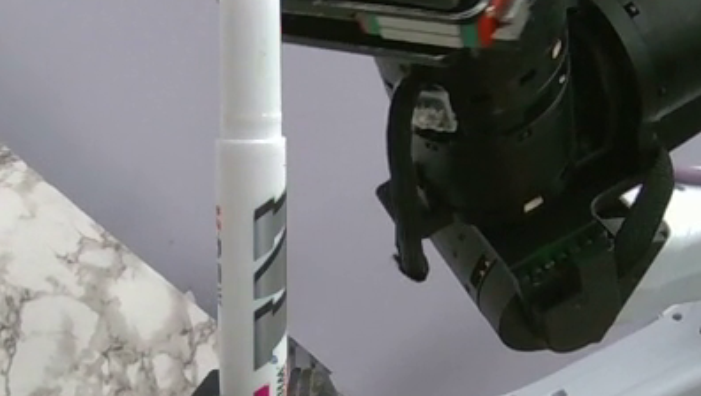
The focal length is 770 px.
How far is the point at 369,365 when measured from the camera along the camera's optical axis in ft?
2.556

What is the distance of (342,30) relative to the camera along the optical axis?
0.180 m

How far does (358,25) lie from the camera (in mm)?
176

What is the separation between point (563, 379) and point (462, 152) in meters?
0.254

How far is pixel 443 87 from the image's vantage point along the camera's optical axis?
22.0 centimetres

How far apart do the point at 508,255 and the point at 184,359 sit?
37.6 cm

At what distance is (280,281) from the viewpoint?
0.109 meters

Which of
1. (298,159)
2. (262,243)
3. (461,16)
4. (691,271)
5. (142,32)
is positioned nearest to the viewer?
(262,243)

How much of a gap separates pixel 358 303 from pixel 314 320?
48 mm

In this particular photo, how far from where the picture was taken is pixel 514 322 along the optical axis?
0.941ft

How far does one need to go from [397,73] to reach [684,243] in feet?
0.562

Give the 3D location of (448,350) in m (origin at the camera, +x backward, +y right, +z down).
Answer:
(-0.781, 0.100, 0.157)

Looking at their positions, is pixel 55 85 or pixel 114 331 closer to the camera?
pixel 114 331

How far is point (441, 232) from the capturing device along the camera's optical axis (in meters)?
0.311

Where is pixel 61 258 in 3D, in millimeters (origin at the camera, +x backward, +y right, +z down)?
(-553, -214, 45)

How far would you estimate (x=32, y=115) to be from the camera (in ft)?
2.124

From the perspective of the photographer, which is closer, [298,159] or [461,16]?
[461,16]

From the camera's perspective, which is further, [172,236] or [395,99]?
[172,236]

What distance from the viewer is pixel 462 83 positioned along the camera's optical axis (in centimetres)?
21.8

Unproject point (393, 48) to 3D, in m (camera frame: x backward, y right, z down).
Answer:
(-0.177, 0.009, -0.033)

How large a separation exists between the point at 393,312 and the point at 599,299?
481mm

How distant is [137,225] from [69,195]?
64mm

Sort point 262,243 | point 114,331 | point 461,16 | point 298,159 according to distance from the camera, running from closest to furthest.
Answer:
1. point 262,243
2. point 461,16
3. point 114,331
4. point 298,159
